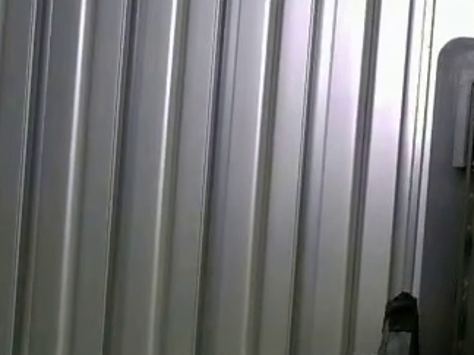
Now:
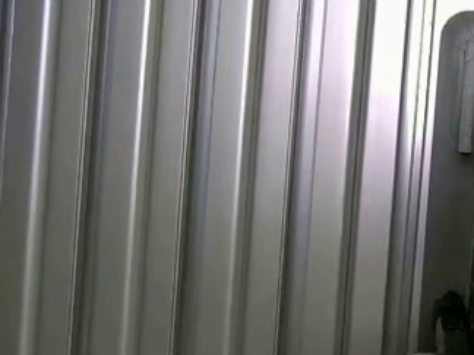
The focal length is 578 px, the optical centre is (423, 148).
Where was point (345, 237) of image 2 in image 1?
[352, 240]
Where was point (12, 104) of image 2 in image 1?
[50, 120]
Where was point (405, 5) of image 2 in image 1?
[406, 31]
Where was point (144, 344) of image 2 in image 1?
[170, 337]
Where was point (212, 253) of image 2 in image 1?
[232, 255]
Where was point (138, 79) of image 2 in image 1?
[164, 98]
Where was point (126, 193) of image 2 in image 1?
[154, 201]
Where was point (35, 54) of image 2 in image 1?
[71, 75]
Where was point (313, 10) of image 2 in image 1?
[323, 36]
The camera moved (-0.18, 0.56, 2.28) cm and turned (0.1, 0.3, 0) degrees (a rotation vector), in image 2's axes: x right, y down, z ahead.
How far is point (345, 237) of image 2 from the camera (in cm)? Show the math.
In image 1: (352, 240)
Lens distortion: small
Corrected for the turn = (352, 240) rotated by (-0.1, -0.3, 0) degrees = (349, 241)
Shift in x = 349 − 345 = 4 px, too small to triangulate
Estimated depth ≈ 21.3 cm
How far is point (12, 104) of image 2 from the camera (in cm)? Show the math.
In image 1: (50, 120)
Lens distortion: too large to triangulate
Estimated depth ≈ 22.1 cm
